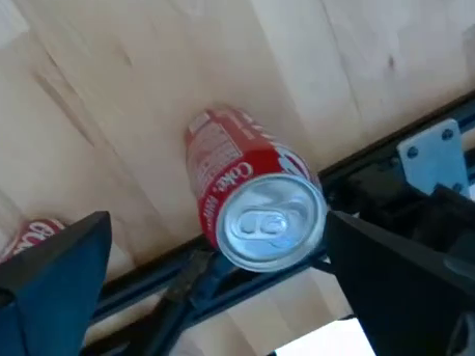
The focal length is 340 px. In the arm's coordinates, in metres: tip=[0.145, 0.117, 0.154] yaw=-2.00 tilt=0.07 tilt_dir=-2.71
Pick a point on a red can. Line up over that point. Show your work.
Red can: at (254, 183)
Where the gripper would land: (201, 127)
Error right in the picture ≈ 0.019 m
Error up in the picture ≈ -0.006 m
Picture right, in the arm's axes = (cos(yaw), sin(yaw)) = (cos(-2.00), sin(-2.00)) = (-0.416, -0.909)
Picture up, in the arm's axes = (-sin(yaw), cos(yaw)) = (0.909, -0.416)
Move = error right × picture right + error up × picture up = 0.019 × (-0.416, -0.909) + (-0.006) × (0.909, -0.416) = (-0.013, -0.015) m
Goal = tip + move = (0.145, 0.117) + (-0.013, -0.015) = (0.132, 0.102) m
Length of the move = √((-0.013)² + (-0.015)²) = 0.01985 m
Lined up to begin with (within 0.02 m)? 0.01985 < 0.02, so yes
